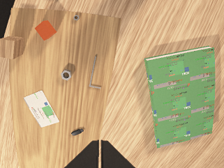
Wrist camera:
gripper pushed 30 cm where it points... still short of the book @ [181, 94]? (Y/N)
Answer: N
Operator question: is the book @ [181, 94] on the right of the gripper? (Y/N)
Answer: Y
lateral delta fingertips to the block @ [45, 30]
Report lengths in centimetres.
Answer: Approximately 9.8 cm to the left.
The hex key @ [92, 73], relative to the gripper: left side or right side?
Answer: Left.
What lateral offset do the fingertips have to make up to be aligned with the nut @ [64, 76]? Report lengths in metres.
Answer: Something like 0.071 m to the left.
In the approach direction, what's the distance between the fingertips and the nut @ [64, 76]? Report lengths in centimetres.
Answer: Approx. 26.7 cm.
